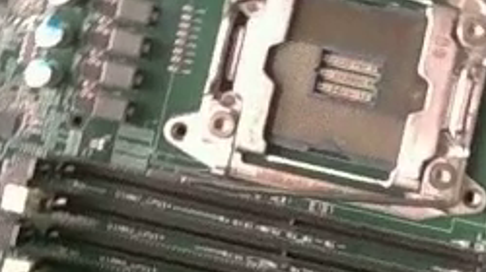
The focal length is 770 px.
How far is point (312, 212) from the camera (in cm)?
23.9
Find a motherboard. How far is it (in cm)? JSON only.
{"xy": [259, 51], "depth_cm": 23.7}
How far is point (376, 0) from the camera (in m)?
0.24
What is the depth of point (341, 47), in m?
0.24
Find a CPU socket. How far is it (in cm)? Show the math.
Position in the image: (345, 84)
Opposite edges: (213, 51), (476, 107)
Apparent span = sqrt((476 - 213)^2 + (107 - 51)^2) = 269 px
Actual span ≈ 8.4 cm
Depth = focal length * actual span / apparent span = 770 * 8.4 / 269 = 24.0 cm
